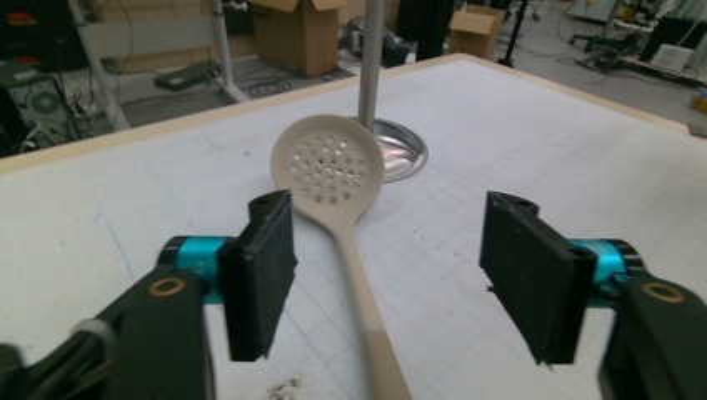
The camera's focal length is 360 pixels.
Question: Camera-to-handle at (367, 307) range, in cm?
Answer: 24.8 centimetres

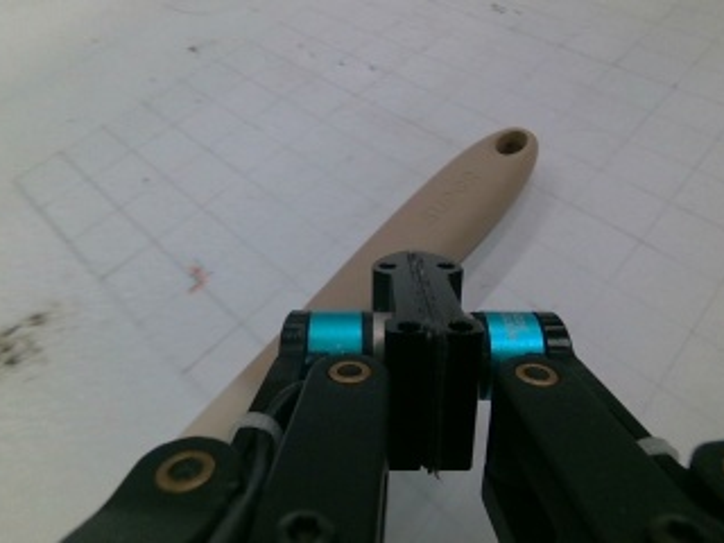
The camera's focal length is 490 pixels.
Question: Camera-to-gridded white sheet at (677, 136) range, in cm?
Answer: 17.1 centimetres

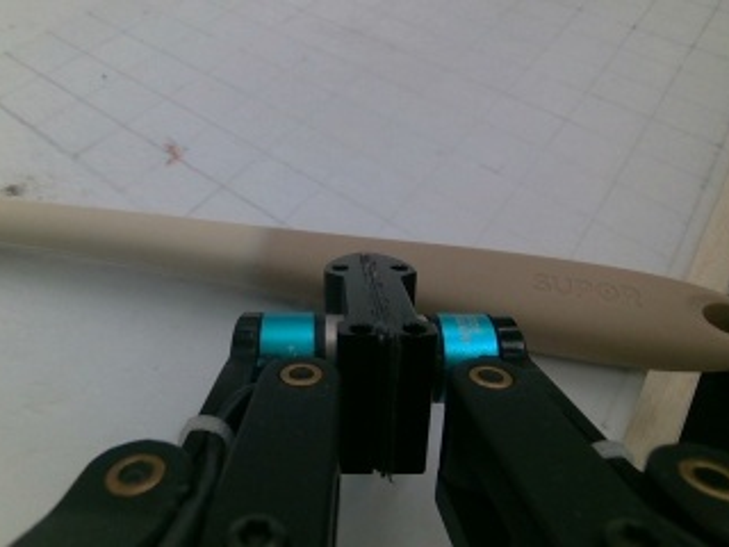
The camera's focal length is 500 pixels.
Question: Camera-to-point (447, 80) range, in cm?
Answer: 18.9 centimetres

